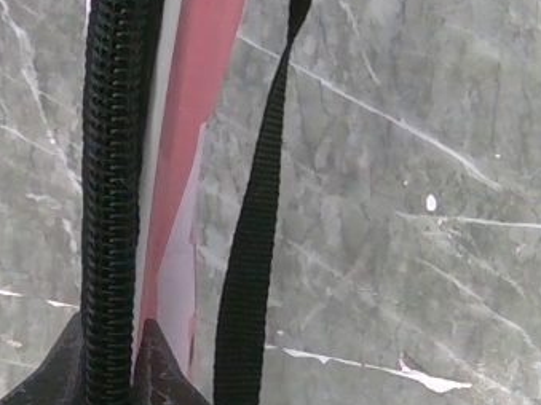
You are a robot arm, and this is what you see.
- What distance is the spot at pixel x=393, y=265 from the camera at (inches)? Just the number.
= 13.9
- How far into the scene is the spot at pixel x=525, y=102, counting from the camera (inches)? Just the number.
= 14.1
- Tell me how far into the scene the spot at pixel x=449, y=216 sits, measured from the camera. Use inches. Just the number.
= 13.9
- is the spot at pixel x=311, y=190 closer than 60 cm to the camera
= yes
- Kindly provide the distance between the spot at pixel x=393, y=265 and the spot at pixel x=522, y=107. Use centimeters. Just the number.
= 9.7
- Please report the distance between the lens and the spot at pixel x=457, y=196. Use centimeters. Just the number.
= 35.5
